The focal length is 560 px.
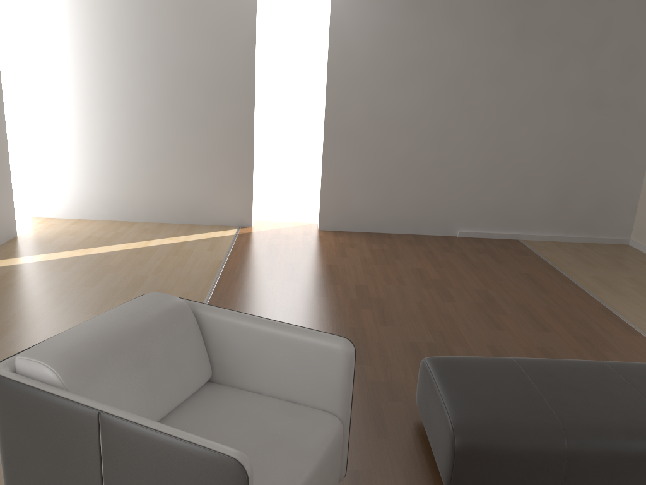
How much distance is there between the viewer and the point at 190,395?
212cm

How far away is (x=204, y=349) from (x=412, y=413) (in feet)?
3.74

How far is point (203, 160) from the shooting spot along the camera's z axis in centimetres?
572

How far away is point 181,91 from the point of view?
5.52 meters

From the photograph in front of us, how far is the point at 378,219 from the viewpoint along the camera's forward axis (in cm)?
594

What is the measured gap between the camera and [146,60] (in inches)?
214

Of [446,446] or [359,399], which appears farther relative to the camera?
[359,399]

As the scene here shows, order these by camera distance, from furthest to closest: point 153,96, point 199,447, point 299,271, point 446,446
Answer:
point 153,96 > point 299,271 > point 446,446 > point 199,447

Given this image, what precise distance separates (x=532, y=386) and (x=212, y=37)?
14.6 feet

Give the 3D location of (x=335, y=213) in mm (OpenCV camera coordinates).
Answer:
(130, -310, 5912)

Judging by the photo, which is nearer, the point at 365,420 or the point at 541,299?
the point at 365,420

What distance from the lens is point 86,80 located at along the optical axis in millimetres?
5468

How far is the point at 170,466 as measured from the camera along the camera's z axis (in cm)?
143

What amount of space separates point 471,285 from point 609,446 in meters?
2.51

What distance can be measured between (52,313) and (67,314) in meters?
0.10

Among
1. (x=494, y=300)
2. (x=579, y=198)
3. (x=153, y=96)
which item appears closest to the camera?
(x=494, y=300)

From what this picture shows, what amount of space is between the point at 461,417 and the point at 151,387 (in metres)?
1.15

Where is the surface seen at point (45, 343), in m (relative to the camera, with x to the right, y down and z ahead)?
(-0.87, 0.32, 1.75)

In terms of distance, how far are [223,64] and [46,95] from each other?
1773 mm

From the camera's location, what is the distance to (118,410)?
1.50 m

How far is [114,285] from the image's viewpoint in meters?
4.12

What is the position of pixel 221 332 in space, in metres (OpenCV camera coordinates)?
(-0.39, 0.35, 2.16)

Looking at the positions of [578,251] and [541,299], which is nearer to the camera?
[541,299]
